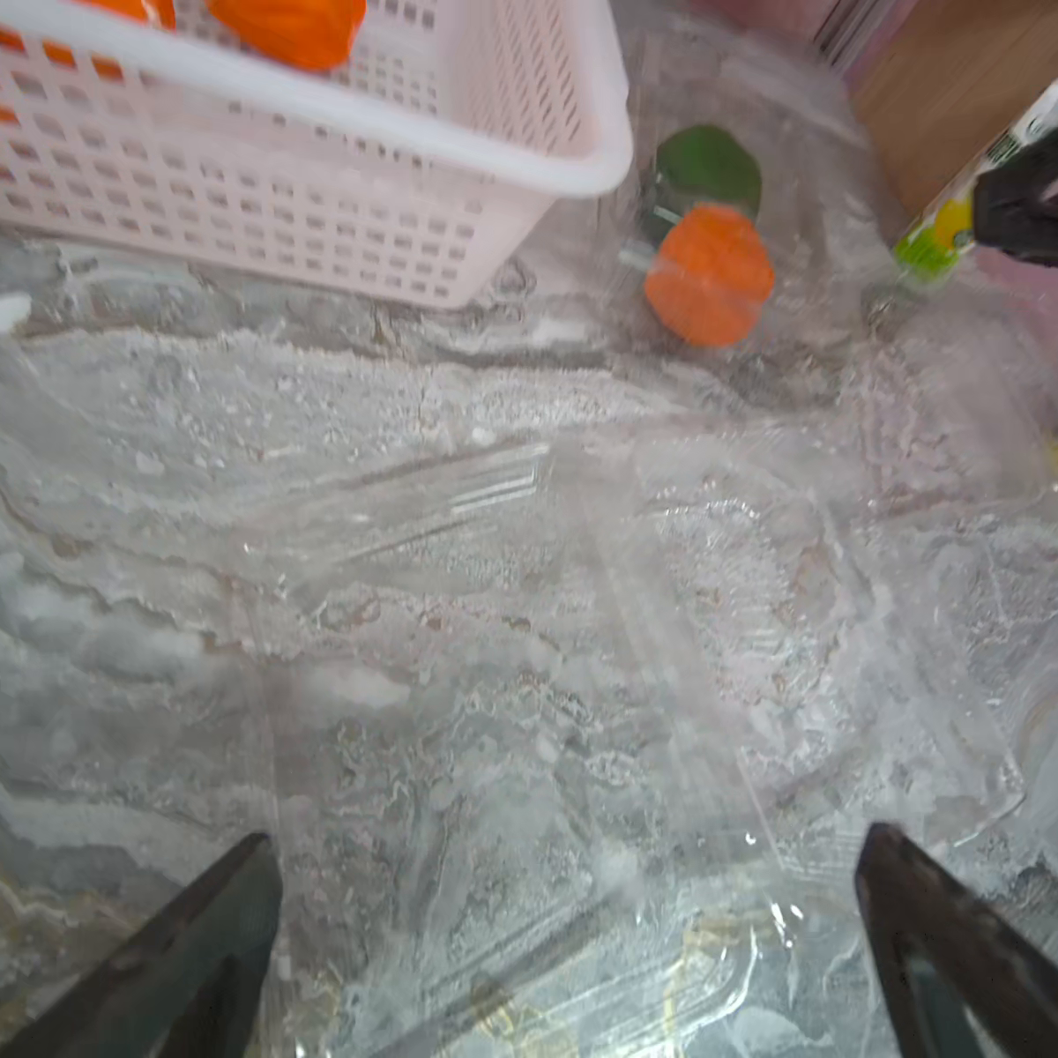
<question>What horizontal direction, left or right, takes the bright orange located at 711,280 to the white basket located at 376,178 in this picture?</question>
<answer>left</answer>
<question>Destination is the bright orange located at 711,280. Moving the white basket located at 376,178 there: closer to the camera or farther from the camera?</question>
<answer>farther</answer>
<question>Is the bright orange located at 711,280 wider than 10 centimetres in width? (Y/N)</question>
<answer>N</answer>
